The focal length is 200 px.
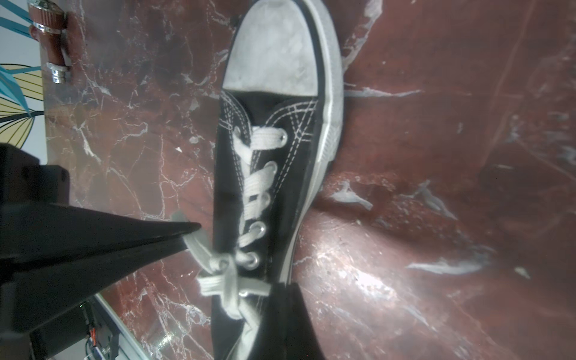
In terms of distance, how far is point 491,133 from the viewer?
0.10 metres

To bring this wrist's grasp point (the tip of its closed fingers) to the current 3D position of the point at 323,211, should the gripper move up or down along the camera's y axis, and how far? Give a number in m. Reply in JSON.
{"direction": "up", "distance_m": 0.028}

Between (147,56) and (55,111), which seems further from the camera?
(55,111)

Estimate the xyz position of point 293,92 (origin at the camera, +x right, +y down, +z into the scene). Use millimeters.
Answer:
(6, -40, 102)

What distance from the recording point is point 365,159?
0.415 feet

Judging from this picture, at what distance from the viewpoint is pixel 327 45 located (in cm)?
10.2

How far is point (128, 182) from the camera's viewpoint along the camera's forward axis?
28.1 centimetres

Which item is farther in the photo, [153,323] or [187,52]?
[153,323]

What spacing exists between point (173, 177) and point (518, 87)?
0.882 feet

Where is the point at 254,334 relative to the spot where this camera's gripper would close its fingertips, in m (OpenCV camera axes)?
(-0.018, 0.042, 0.033)

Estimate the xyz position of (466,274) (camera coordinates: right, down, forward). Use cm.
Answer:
(9.7, 4.8, 10.7)

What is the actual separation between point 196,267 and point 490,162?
25.2 cm

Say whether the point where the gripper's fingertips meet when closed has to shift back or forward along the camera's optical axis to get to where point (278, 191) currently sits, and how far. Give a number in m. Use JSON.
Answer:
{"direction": "forward", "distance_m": 0.020}

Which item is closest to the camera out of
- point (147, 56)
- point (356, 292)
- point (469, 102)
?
point (469, 102)

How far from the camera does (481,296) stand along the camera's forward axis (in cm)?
10.5

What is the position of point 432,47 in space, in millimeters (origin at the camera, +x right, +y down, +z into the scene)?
(78, -63, 105)

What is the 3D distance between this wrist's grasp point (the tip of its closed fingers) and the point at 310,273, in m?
0.06

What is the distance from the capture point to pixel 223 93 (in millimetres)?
133

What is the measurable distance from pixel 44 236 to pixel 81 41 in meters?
0.38

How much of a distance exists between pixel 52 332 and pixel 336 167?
513 millimetres

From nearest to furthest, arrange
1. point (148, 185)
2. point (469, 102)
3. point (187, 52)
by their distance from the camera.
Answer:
point (469, 102), point (187, 52), point (148, 185)

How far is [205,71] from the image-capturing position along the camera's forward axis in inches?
7.34

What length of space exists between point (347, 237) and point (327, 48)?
0.11 m

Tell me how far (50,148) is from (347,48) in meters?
0.63

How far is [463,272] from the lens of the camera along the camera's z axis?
108mm

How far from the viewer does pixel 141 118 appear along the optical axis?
0.815 feet
